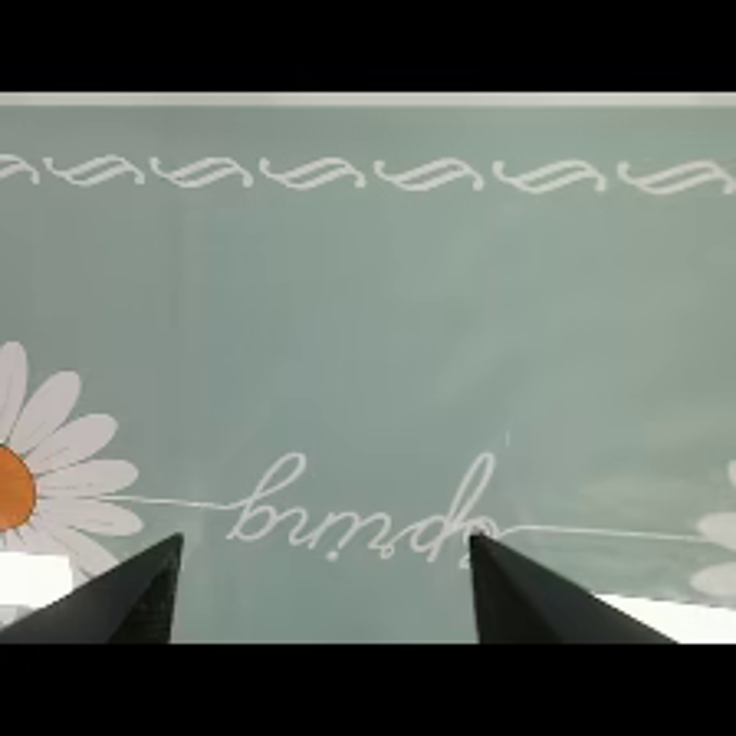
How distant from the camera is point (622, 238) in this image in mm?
232

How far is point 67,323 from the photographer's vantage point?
26.7 cm

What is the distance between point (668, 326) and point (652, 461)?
47 millimetres

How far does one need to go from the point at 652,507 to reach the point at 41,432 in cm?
22.2

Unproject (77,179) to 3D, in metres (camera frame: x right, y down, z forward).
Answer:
(-0.080, -0.076, 0.249)

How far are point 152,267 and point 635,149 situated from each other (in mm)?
156

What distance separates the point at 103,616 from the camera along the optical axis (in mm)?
142

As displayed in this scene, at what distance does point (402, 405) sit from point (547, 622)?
0.122 meters

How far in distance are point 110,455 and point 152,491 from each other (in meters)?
0.021

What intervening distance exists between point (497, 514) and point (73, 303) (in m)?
0.167

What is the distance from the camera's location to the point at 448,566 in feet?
0.914

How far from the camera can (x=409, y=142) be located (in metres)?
0.231

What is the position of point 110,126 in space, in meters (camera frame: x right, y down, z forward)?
(-0.067, -0.091, 0.242)

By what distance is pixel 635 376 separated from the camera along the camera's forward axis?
9.69 inches

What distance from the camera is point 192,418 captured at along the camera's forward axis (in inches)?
10.76

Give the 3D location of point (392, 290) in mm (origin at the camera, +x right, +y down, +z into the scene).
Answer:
(24, -39, 248)

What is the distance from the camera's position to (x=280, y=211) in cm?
24.3

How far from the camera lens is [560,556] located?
10.63 inches
